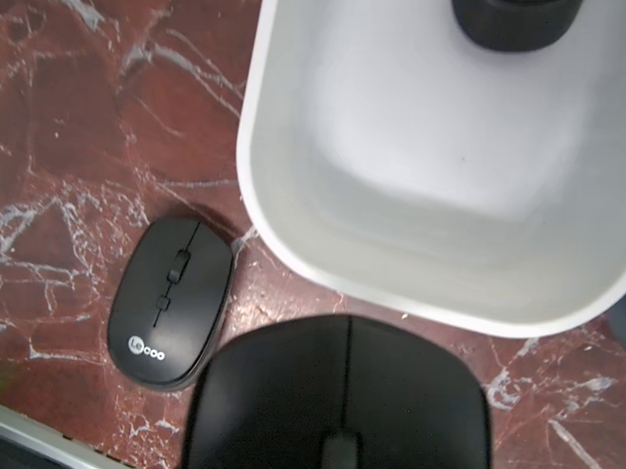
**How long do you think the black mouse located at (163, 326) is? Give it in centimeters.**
That's around 8.7 cm.

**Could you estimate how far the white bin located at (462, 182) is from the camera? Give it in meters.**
Close to 0.213 m.

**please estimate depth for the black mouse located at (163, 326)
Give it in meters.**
About 0.211 m.

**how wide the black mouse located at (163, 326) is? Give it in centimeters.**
About 5.6 cm across.

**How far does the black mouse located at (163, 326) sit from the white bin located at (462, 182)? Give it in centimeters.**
My estimate is 17.2 cm.

